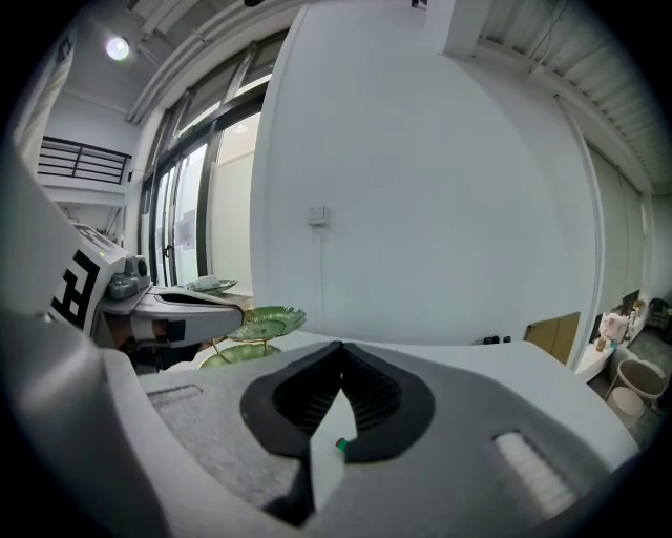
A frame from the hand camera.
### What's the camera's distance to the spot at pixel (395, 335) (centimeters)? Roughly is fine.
roughly 63 centimeters

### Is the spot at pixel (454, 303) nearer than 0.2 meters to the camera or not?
nope

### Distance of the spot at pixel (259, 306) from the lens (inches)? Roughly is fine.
roughly 29 inches

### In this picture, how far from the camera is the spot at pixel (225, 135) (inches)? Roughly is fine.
roughly 46 inches

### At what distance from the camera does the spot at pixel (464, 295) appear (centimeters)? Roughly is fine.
roughly 56 centimeters

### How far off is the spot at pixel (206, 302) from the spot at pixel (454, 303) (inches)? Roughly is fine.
roughly 30 inches

